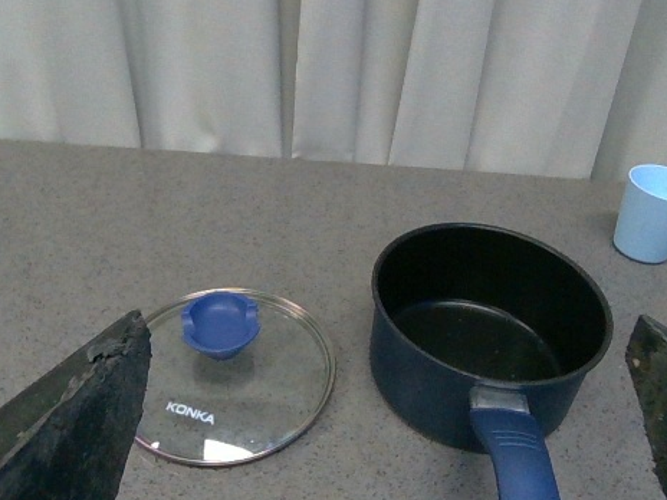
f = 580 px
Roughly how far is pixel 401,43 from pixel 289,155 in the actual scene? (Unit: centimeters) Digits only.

19.8

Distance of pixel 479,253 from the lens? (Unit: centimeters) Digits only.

48.2

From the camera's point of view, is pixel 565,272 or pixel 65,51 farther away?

pixel 65,51

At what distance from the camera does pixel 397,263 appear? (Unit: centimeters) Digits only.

45.7

